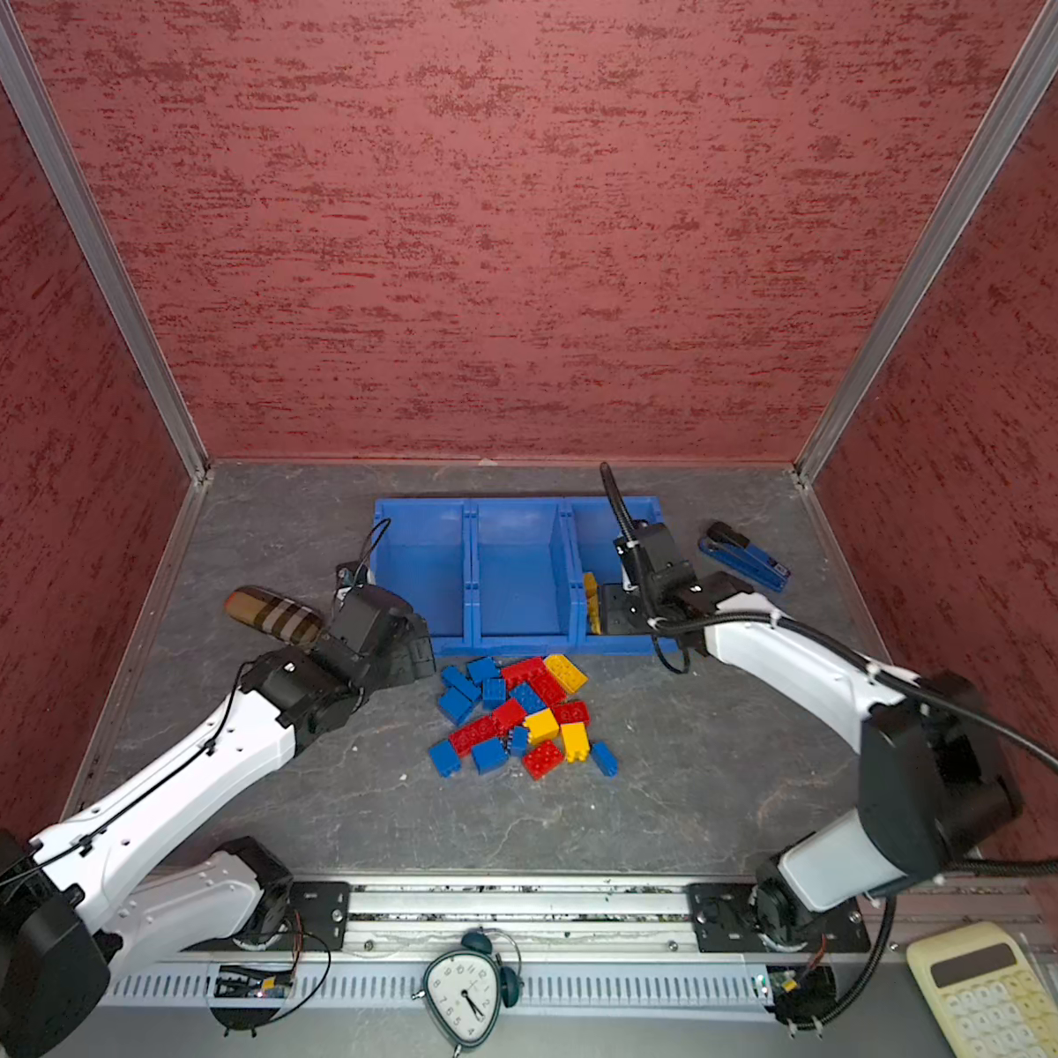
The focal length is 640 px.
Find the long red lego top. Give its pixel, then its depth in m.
(536, 673), 0.940 m
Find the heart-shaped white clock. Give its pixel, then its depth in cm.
(465, 990), 68.1 cm
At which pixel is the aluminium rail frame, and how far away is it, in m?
(569, 966), 0.738 m
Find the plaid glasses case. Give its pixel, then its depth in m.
(263, 610), 0.990 m
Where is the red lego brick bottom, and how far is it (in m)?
(540, 762), 0.864 m
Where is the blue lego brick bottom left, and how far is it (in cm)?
(443, 756), 88.2 cm
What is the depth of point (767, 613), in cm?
59.1
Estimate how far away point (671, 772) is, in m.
0.873
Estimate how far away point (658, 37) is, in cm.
72.9
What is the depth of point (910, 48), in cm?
74.3
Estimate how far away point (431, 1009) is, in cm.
66.6
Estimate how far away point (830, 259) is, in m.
0.949
